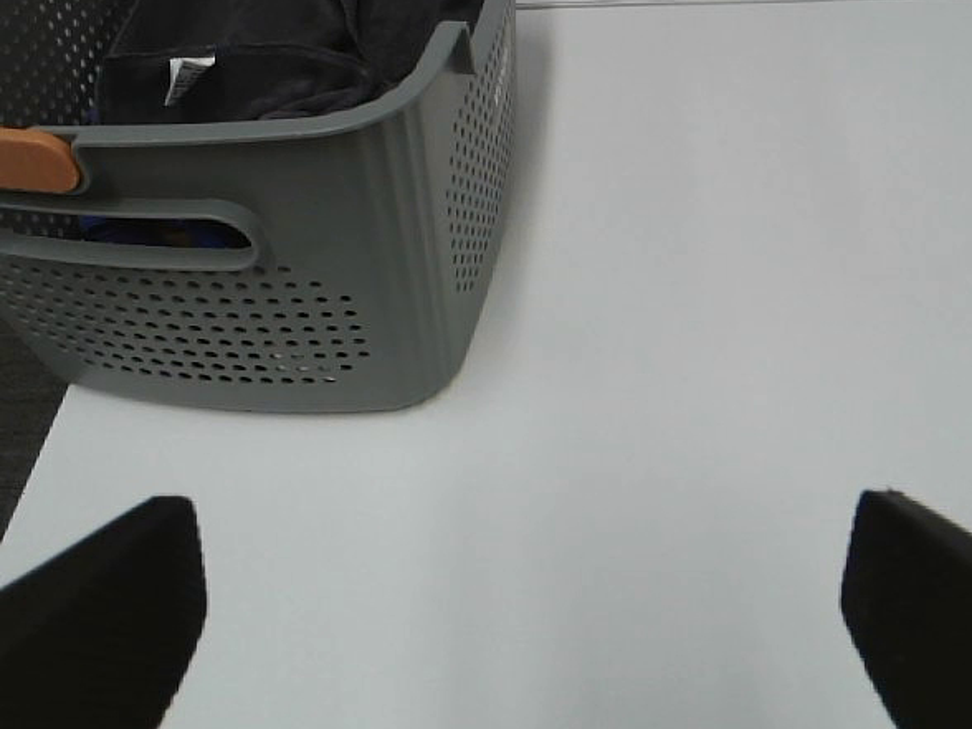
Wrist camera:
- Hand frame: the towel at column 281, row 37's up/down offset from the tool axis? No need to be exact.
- Move 66mm up.
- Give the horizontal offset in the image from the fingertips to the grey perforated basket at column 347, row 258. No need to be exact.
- It comes to 68mm left.
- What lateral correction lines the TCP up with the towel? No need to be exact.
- 138mm left, roughly.
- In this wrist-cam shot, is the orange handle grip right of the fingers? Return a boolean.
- False
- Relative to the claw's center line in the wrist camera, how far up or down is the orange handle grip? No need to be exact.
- A correction of 30mm up.
